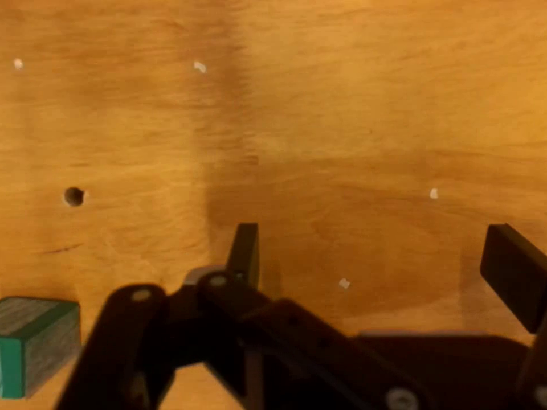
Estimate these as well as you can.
Between the point at 497,74 and the point at 523,318, which is further from where the shot was taken?

The point at 497,74 lies farther out.

What's the z-distance of the point at 311,118 from the camera?

About 7.4 inches from the camera.

The point at 428,160 and the point at 335,345: which is further from the camera?

I think the point at 428,160.

How far does the point at 175,214 lie from the point of view of this shot?

The camera is 7.9 inches from the point at 175,214.

